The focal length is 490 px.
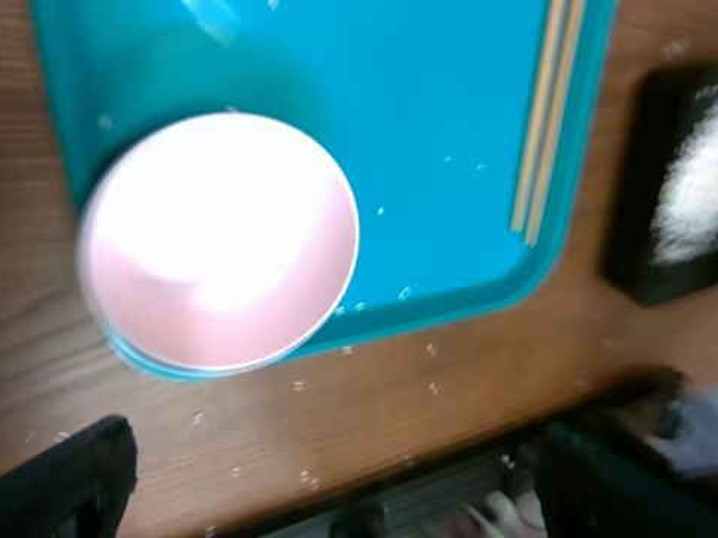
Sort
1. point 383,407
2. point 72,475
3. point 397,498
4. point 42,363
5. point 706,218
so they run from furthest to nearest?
point 706,218 → point 397,498 → point 383,407 → point 42,363 → point 72,475

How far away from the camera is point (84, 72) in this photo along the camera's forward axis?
0.646 ft

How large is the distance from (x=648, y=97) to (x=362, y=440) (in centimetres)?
32.4

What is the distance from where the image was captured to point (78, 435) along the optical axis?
0.257ft

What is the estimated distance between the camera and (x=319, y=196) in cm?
23.6

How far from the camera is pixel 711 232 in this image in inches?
18.16

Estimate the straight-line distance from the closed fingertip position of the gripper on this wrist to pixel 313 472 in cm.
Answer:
28.7

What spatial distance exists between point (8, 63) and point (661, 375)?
0.610 meters

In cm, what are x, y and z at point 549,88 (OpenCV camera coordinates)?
(12.0, -11.4, 31.0)

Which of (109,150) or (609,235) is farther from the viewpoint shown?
(609,235)

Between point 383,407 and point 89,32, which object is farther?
point 383,407

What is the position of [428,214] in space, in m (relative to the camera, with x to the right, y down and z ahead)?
(0.043, -0.034, 0.308)

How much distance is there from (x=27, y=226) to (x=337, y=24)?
0.173m

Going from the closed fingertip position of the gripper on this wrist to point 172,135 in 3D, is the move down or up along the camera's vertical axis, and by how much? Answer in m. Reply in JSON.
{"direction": "up", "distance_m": 0.091}

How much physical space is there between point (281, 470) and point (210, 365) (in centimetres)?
14.8

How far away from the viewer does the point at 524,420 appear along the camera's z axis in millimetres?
452

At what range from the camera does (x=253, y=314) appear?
0.822 feet

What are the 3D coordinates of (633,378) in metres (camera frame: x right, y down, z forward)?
(0.282, 0.113, 0.509)

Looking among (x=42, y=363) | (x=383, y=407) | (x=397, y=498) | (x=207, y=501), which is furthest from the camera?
(x=397, y=498)

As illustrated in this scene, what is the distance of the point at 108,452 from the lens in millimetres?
82

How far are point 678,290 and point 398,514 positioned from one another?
1.044 ft

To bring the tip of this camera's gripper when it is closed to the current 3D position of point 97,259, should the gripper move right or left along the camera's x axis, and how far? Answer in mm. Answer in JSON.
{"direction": "left", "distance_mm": 105}

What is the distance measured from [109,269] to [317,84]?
0.134m

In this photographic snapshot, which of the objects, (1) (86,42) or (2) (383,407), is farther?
(2) (383,407)

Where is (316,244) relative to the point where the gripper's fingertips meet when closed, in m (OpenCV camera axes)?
(-0.017, -0.047, 0.154)

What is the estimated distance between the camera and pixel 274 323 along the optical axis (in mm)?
250

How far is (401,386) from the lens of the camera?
0.361 metres
